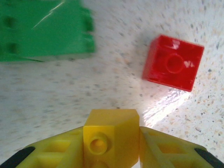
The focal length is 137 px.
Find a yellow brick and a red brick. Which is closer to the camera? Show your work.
Yellow brick: at (111, 131), depth: about 6.9 cm
Red brick: at (173, 63), depth: about 9.1 cm
Depths: 6.9 < 9.1
Answer: yellow brick
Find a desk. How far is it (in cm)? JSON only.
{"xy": [105, 88], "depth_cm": 11.4}
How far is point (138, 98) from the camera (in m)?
0.115
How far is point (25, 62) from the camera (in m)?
0.109
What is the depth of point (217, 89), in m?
0.117
